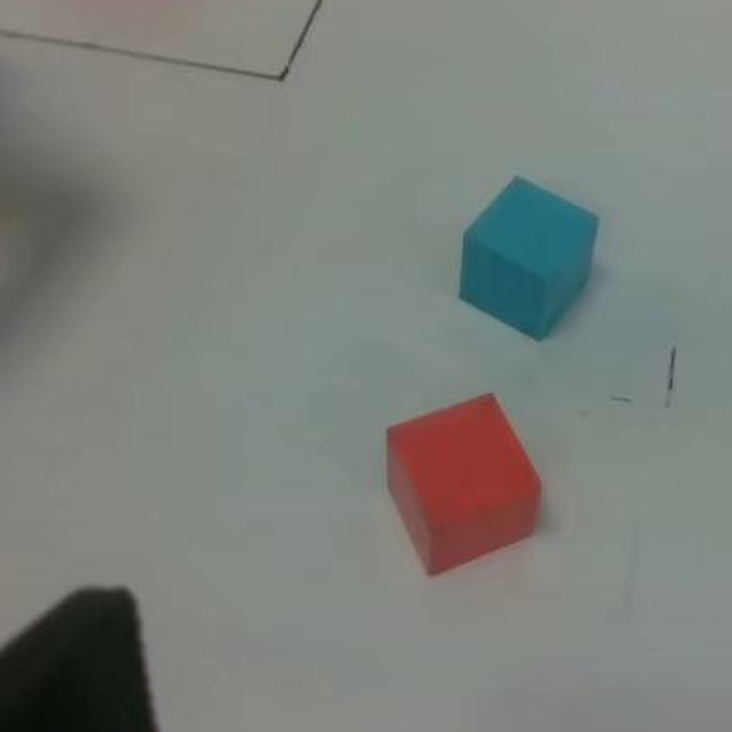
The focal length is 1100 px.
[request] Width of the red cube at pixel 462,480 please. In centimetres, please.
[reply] 5cm
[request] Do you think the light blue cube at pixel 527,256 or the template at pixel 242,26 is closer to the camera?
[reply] the light blue cube
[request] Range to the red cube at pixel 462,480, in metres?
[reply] 0.35m
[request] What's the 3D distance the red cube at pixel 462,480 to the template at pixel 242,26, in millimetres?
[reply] 299mm
